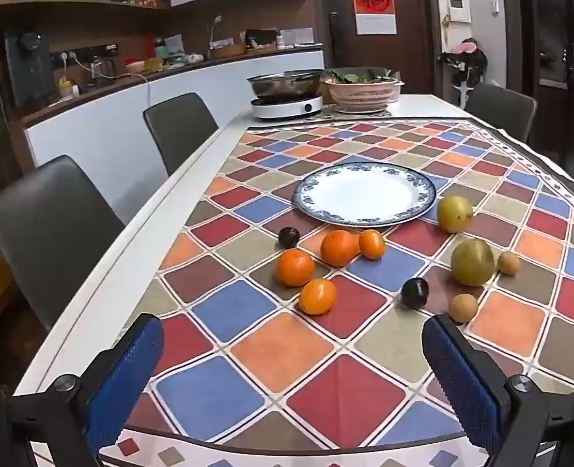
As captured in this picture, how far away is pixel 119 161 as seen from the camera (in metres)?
1.178

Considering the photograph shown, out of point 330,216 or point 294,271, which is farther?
point 330,216

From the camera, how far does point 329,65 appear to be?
6.918 feet

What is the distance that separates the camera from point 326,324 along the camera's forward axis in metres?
0.282

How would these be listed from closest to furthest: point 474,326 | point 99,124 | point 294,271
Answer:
point 474,326, point 294,271, point 99,124

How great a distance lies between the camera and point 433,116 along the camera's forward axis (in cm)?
89.0

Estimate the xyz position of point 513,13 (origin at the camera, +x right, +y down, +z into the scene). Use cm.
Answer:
(143.4, -139.1, 125.3)

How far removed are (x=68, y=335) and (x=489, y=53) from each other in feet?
8.622

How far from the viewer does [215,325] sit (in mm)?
297

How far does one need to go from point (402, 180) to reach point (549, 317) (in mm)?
330

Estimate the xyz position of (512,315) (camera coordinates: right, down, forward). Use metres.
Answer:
(0.217, 0.081, 0.243)

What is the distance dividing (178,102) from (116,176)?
40.0 cm

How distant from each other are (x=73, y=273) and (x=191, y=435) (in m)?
0.703

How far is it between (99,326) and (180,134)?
858 millimetres

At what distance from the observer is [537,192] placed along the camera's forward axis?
431mm

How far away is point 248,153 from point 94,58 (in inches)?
56.47

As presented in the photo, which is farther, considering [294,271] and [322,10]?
[322,10]

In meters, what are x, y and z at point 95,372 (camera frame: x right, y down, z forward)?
(-0.052, 0.038, 0.068)

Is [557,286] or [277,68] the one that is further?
[277,68]

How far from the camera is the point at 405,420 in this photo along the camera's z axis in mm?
189

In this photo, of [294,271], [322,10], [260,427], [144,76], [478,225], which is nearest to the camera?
[260,427]

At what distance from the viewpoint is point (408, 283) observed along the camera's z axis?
0.281m

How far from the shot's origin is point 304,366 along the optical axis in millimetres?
246
